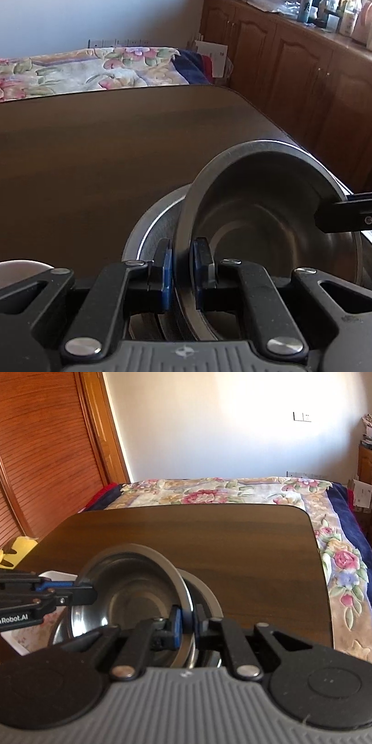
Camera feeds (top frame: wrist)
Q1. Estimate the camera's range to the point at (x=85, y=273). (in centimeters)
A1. 22.6

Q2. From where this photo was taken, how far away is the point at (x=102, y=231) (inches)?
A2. 10.2

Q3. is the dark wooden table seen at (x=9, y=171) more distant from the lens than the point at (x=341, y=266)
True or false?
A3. true

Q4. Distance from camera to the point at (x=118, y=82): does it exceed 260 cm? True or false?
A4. false

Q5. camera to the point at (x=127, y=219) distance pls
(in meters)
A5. 0.275

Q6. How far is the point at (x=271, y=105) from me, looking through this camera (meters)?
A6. 1.671

